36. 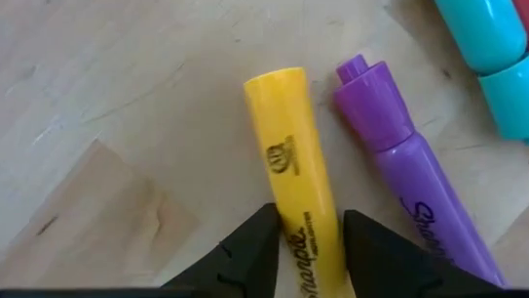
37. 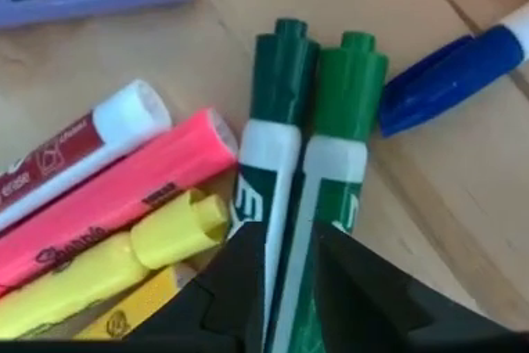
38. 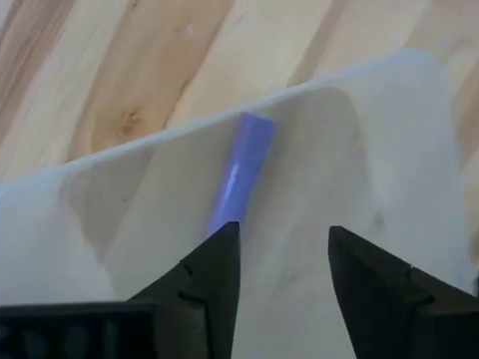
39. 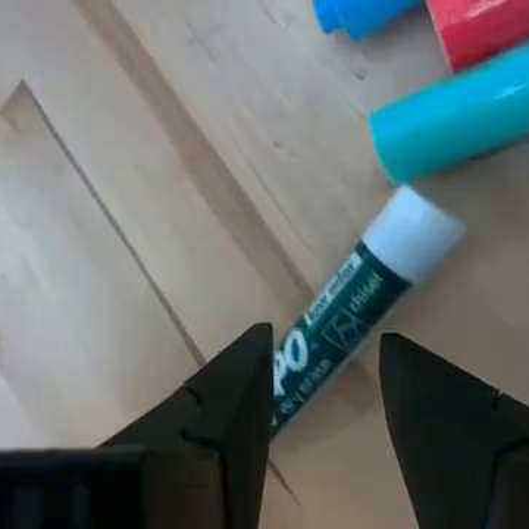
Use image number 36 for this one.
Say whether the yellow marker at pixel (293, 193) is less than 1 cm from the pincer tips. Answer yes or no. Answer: no
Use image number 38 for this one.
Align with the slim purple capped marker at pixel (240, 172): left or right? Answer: left
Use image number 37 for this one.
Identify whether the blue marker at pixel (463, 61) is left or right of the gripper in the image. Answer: right
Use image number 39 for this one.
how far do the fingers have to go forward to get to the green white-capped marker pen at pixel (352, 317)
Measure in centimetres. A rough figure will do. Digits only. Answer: 1
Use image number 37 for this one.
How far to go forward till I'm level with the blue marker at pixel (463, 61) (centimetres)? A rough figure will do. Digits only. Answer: 2
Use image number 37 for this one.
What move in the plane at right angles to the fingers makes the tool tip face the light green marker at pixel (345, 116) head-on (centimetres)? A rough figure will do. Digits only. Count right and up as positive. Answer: [+1, +3]
